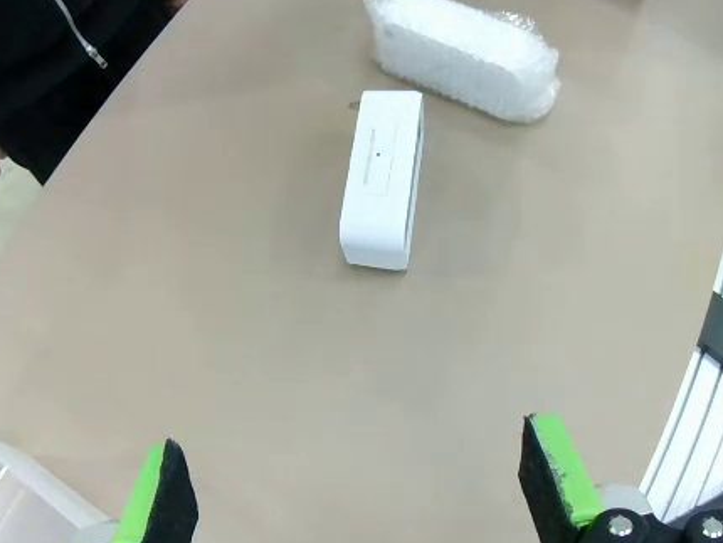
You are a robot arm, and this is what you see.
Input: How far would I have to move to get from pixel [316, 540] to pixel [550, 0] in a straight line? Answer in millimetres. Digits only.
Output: 557
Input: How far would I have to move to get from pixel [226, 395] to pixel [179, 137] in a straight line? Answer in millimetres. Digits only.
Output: 249
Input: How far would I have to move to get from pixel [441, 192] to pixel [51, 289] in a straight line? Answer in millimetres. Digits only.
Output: 359
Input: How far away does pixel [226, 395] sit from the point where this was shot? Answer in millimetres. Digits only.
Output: 464
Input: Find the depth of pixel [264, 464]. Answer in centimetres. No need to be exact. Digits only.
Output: 45
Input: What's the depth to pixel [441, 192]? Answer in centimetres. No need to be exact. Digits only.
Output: 51
